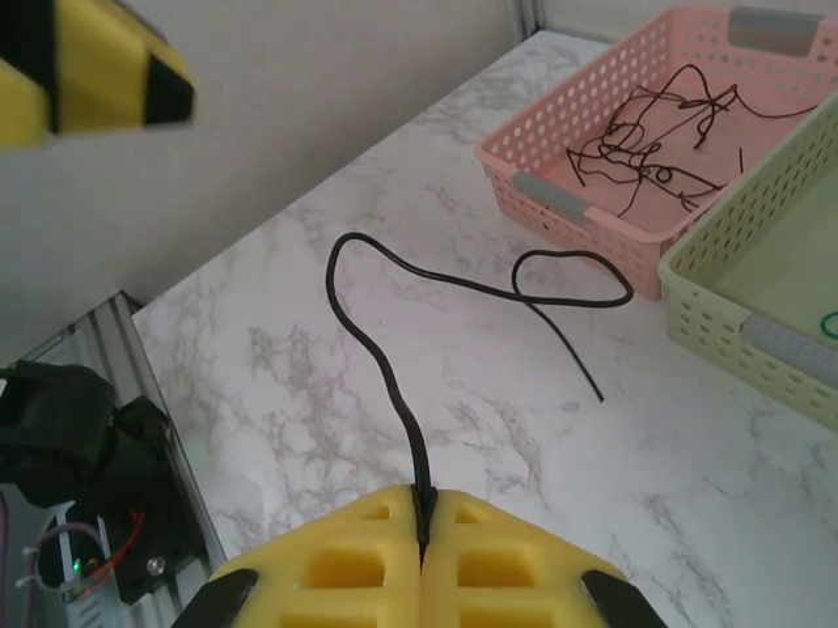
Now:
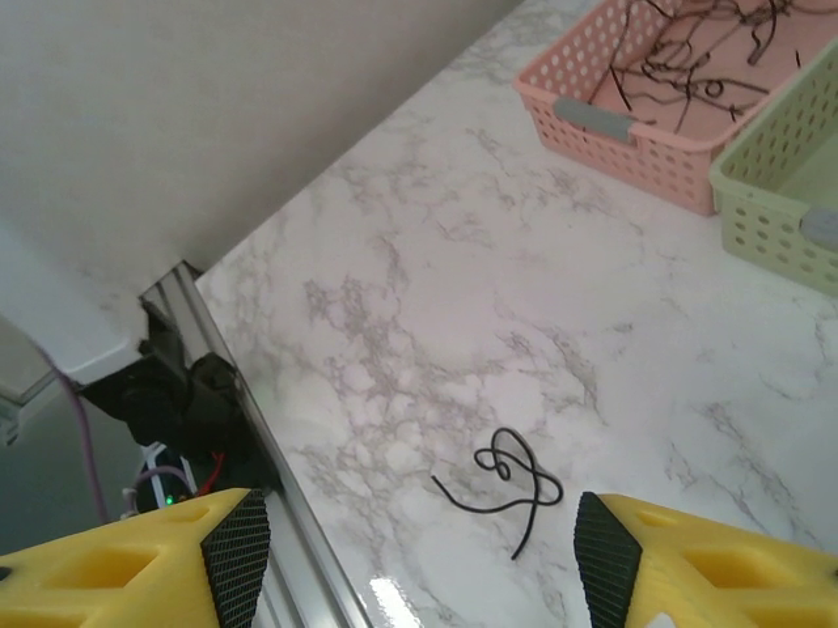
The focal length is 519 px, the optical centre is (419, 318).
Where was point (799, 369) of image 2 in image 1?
[735, 465]
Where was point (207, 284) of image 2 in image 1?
[145, 320]
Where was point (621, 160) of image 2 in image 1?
[575, 237]
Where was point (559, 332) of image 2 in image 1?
[507, 407]
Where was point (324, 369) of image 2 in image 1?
[262, 425]
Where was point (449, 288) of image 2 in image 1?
[399, 349]
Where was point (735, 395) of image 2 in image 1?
[674, 487]
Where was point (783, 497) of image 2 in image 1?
[717, 599]
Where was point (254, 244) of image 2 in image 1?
[200, 281]
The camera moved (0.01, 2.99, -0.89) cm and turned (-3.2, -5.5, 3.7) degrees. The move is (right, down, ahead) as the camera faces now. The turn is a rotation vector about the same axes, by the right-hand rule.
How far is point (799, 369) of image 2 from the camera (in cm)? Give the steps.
Same point in image 1: (735, 465)
Lens distortion: small
With the camera's turn undone = (735, 465) rotated by (3.2, 5.5, -3.7) degrees = (811, 420)
Parallax in y = 420 − 369 = 51 px
Pixels from centre = 420 − 318 = 102 px
Depth = (focal length × move down − pixels from centre × move ahead) / parallax = (519 × 2.99 − 102 × (-0.89)) / 51 = (1551.81 − (-90.78)) / 51 = 1642.59 / 51 = 32.2 cm
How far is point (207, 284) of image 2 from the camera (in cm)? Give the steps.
Same point in image 1: (145, 320)
Lens distortion: small
With the camera's turn undone = (145, 320) rotated by (3.2, 5.5, -3.7) degrees = (205, 307)
Parallax in y = 307 − 284 = 23 px
Pixels from centre = 307 − 318 = -11 px
Depth = (focal length × move down − pixels from centre × move ahead) / parallax = (519 × 2.99 − (-11) × (-0.89)) / 23 = (1551.81 − 9.79) / 23 = 1542.02 / 23 = 67.0 cm
